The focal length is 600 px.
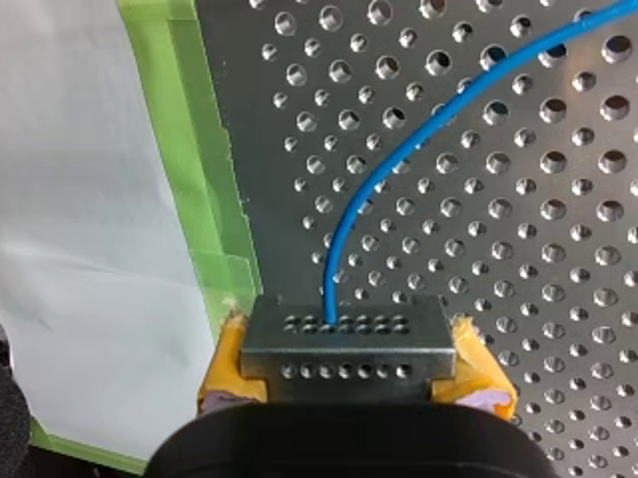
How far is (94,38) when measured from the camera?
29.0 cm

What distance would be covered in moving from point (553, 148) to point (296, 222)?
0.405ft

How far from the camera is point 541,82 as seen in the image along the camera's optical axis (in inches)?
8.36

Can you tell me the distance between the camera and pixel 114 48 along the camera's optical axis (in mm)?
287

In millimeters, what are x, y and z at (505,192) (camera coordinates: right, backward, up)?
(75, -239, 19)

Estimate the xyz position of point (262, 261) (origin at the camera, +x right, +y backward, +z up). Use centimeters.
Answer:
(-3.0, -31.6, -1.2)

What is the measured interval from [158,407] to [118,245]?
0.462ft

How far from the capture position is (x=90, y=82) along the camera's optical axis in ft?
1.007

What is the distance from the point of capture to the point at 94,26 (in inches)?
11.28

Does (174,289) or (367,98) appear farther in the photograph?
(174,289)

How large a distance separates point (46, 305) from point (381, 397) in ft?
1.318

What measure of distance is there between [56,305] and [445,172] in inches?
12.68

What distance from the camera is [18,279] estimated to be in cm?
45.4

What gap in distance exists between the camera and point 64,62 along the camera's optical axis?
1.011 feet

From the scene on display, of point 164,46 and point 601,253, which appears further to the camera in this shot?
point 164,46

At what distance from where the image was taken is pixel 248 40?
252 mm

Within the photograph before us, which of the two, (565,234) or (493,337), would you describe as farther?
(493,337)
